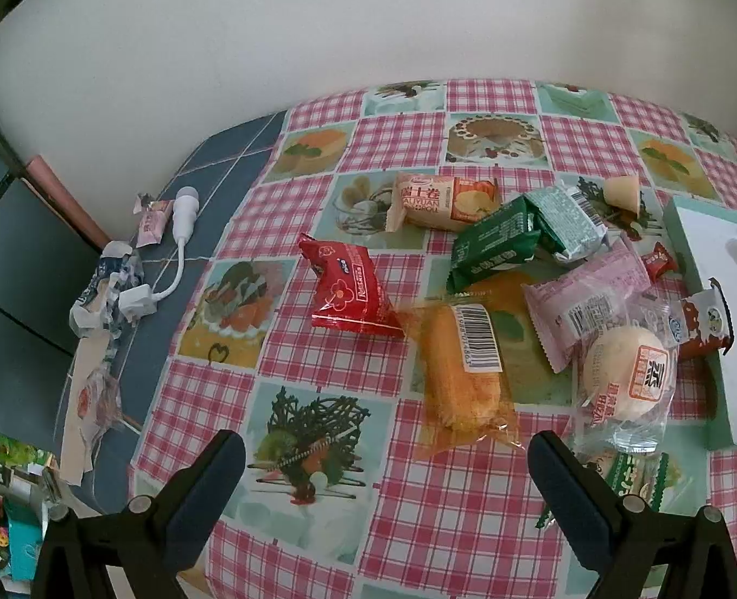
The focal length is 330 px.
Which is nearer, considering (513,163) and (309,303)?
(309,303)

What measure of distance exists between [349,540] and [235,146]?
63.1 centimetres

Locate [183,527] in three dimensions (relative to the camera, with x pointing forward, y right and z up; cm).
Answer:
(5.7, -4.6, -5.3)

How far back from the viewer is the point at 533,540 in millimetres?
141

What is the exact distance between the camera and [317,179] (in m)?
0.389

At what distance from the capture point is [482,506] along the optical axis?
0.543 ft

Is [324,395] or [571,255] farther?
[324,395]

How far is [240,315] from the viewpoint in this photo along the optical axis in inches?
12.12

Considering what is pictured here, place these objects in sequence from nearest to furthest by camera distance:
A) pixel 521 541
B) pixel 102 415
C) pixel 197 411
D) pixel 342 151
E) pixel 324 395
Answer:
pixel 521 541 < pixel 324 395 < pixel 197 411 < pixel 102 415 < pixel 342 151

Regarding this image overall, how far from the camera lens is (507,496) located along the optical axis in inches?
6.47

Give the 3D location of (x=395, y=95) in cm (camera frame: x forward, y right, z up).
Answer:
(42.4, 3.6, 30.1)

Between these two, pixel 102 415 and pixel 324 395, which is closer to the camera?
pixel 324 395

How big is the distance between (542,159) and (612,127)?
0.150 meters

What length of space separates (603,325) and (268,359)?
256 mm

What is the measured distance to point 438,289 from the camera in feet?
0.851

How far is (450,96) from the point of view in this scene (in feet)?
1.305

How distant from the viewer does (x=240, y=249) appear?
1.191ft

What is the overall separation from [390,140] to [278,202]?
0.523 ft

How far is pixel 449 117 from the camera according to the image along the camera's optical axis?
0.386 metres

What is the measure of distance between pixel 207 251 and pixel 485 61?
49.2 cm

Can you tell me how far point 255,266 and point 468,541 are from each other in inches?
12.33

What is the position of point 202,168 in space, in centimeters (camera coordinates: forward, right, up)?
(54.7, -31.5, 25.6)

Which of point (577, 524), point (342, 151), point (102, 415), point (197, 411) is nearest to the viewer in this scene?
point (577, 524)
